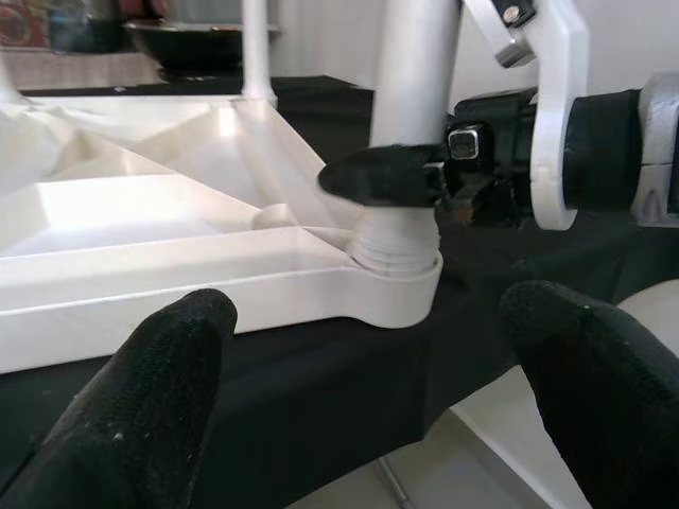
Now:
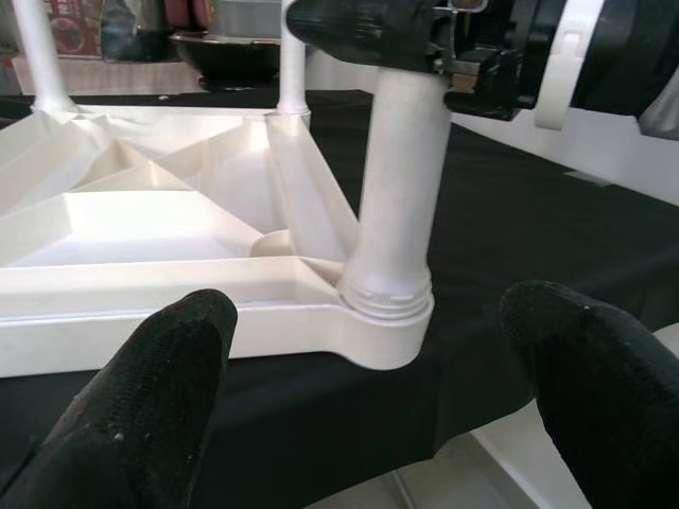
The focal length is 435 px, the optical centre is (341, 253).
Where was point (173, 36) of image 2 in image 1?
[127, 24]
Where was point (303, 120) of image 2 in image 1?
[271, 104]
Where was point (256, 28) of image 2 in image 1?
[215, 13]
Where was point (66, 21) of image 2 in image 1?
[8, 11]
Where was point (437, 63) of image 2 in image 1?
moved
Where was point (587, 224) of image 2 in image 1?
hidden
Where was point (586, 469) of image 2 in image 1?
on the gripper
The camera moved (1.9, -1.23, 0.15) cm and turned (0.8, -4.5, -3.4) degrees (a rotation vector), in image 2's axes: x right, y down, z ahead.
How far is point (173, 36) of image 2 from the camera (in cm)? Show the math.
In image 1: (127, 24)
Lens distortion: small
Without the rotation = (127, 24) rotated by (-0.8, 4.5, 3.4) degrees = (182, 28)
Disparity in x = 182 − 173 = 9 px, too small to triangulate
Depth ≈ 99.3 cm
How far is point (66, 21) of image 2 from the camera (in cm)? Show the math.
In image 1: (8, 11)
Lens distortion: small
Without the rotation = (8, 11) rotated by (-0.8, 4.5, 3.4) degrees = (75, 14)
Disparity in x = 75 − 66 = 9 px, too small to triangulate
Depth ≈ 96.0 cm
